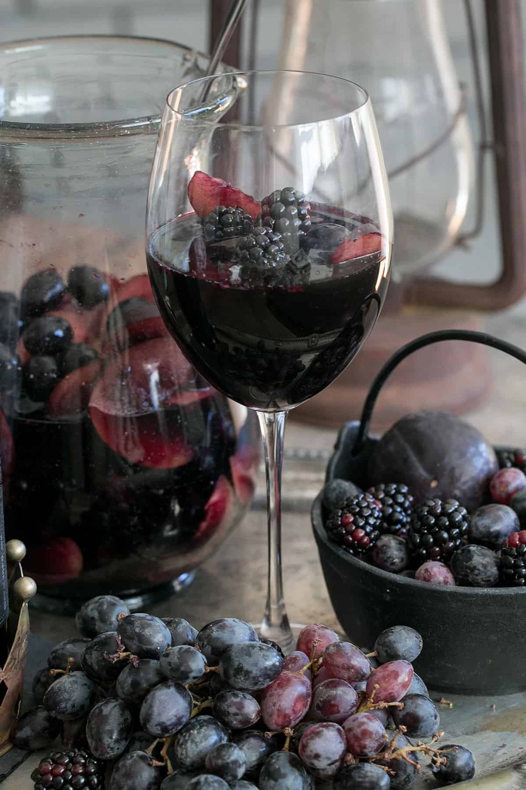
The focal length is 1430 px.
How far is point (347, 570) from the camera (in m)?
0.545
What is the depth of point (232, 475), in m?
0.613
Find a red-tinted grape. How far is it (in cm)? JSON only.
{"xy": [286, 701], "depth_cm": 48.1}
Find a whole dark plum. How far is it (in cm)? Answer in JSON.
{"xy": [436, 459], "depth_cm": 59.0}
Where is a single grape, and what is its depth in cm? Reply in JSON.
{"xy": [250, 665], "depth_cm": 47.9}
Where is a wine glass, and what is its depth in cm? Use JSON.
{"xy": [269, 249], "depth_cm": 48.7}
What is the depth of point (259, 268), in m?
0.487
